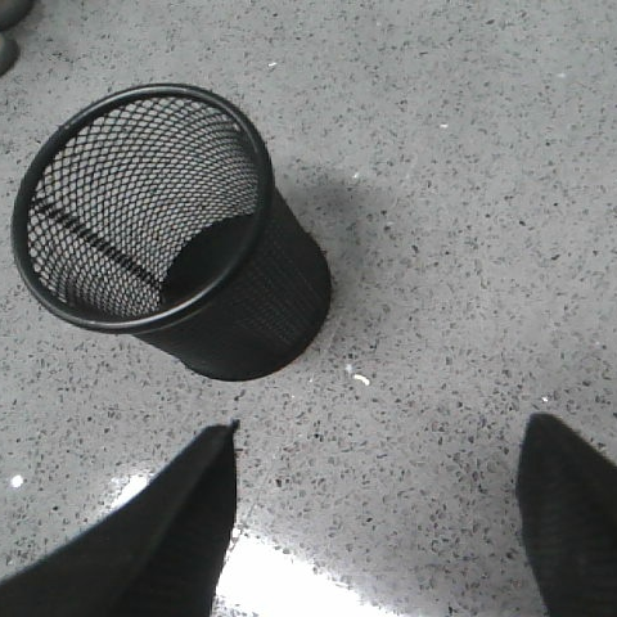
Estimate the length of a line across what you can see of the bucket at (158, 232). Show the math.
Physical size: about 12.2 cm
Edges: (31, 164), (331, 282)
Apparent size = sqrt((331 - 31)^2 + (282 - 164)^2) = 322 px
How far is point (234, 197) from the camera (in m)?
0.28
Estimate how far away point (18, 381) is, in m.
0.29
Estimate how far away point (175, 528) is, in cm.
8.1
